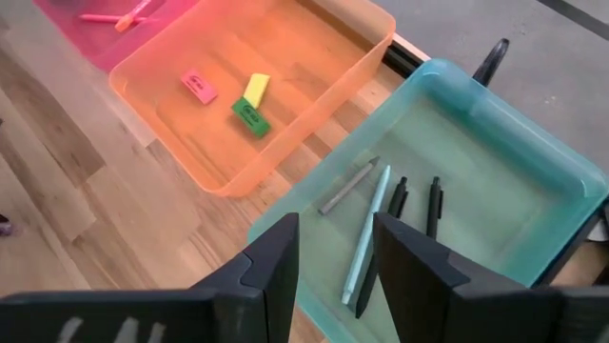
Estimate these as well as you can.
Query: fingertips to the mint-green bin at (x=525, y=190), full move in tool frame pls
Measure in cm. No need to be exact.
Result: It's 21 cm to the right, 7 cm down and 20 cm forward.
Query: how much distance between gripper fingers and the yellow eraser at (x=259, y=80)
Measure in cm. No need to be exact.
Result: The yellow eraser at (x=259, y=80) is 30 cm away.
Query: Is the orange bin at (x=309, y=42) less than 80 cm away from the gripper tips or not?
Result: Yes.
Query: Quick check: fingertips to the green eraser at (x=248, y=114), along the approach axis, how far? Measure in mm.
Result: That'd be 257 mm.
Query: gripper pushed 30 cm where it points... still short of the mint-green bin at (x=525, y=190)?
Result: No.
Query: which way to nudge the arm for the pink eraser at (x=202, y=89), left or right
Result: The pink eraser at (x=202, y=89)? left.
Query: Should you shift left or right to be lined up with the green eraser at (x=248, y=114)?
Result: Looks like left.
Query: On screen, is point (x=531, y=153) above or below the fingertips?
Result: Point (x=531, y=153) appears above the fingertips in the image.
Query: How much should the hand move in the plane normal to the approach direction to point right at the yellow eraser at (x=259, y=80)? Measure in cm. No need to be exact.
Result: The in-plane displacement from the gripper axis to the yellow eraser at (x=259, y=80) amounts to 7 cm to the left and 3 cm up.
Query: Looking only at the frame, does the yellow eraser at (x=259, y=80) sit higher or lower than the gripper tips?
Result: The yellow eraser at (x=259, y=80) is higher in the frame.
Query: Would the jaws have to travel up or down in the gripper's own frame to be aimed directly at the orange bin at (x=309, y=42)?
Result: For pointing at the orange bin at (x=309, y=42), the required vertical shift in the gripper's frame is up.
